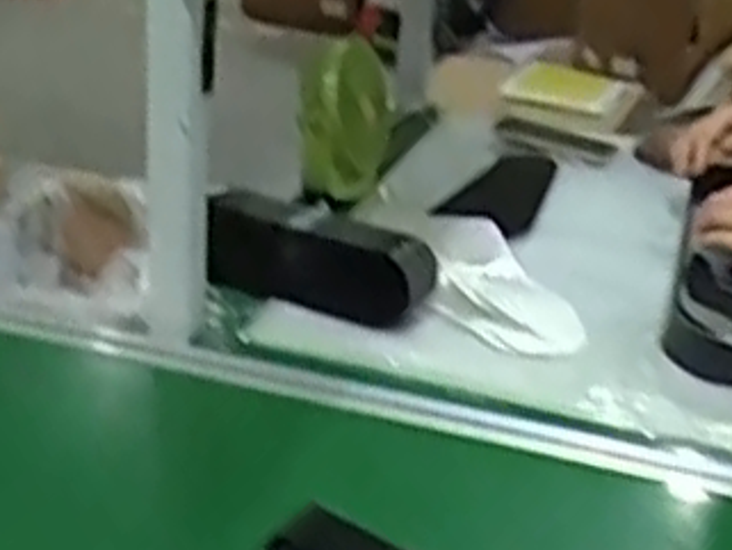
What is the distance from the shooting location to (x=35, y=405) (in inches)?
41.14

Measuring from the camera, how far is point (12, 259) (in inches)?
80.76

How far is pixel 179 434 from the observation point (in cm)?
108.0

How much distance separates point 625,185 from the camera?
1.541 meters

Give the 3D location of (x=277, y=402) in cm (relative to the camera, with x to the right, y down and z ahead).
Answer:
(-7.4, 10.6, 109.0)

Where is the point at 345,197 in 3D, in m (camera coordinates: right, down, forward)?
(-0.023, -0.087, 1.481)

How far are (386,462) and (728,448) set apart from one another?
0.275m

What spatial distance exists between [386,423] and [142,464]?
203 mm

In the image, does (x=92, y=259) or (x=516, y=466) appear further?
(x=92, y=259)

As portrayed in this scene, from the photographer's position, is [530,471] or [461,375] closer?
[530,471]

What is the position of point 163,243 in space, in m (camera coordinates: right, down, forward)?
(-0.177, -0.028, 1.139)

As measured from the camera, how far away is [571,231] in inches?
56.34

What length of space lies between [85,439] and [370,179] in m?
0.562

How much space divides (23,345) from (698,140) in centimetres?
76.8

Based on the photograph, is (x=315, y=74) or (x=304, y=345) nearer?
(x=304, y=345)

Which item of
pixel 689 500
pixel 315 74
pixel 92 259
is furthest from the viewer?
pixel 92 259

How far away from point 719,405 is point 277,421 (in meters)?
0.369

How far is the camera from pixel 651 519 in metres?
1.046

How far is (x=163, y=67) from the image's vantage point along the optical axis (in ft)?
3.481

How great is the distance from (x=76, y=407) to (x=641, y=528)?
1.526 ft

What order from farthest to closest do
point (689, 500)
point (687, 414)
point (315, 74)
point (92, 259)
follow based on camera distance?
point (92, 259), point (315, 74), point (687, 414), point (689, 500)

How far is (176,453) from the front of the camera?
107.6 centimetres

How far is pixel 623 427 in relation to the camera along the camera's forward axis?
1098 mm
